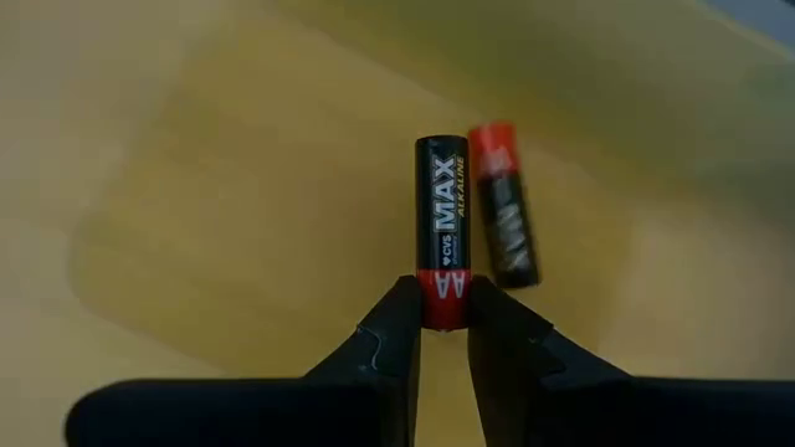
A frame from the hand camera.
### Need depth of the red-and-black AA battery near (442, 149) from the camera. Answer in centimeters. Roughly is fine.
10 cm.

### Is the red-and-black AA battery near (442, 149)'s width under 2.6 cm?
Yes.

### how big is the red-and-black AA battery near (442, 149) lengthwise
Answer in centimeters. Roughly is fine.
5 cm.

